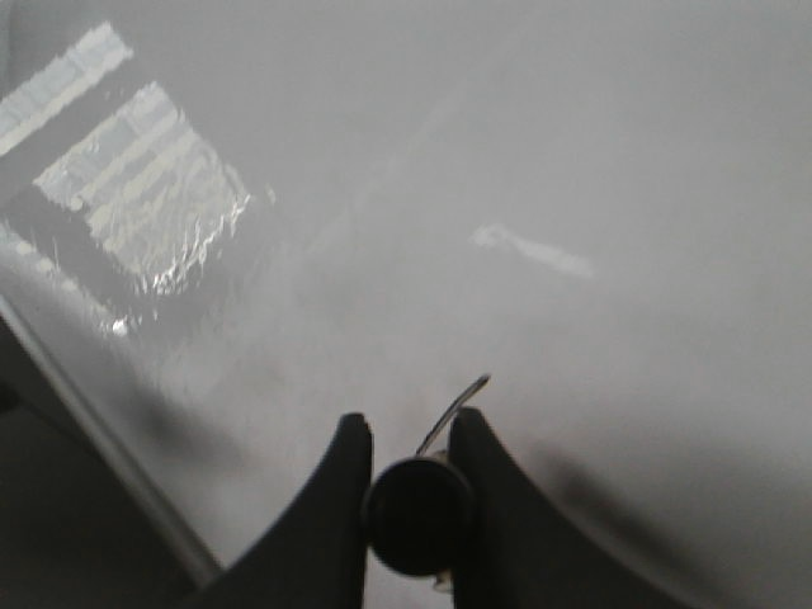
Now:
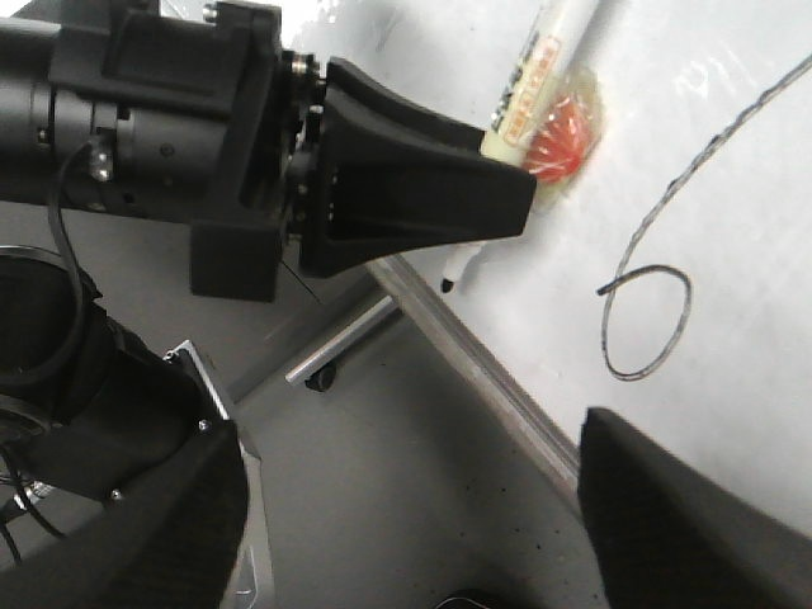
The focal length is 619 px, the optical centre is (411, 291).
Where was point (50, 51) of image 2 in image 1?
moved
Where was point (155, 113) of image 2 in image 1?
moved
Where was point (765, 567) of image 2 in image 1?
on the gripper
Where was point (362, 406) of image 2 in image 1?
out of view
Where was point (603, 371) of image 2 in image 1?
out of view
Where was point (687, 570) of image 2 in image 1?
on the gripper
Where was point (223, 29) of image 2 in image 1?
moved
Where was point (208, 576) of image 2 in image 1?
on the gripper
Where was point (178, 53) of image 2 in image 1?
moved
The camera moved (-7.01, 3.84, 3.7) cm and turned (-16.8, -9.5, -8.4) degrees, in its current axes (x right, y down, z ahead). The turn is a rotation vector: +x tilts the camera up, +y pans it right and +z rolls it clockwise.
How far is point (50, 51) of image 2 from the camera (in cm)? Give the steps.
Match in image 1: it moved, so can't triangulate
Depth by eye ≈ 17.1 cm
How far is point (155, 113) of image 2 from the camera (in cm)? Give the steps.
Match in image 1: it moved, so can't triangulate
Depth by eye ≈ 17.3 cm
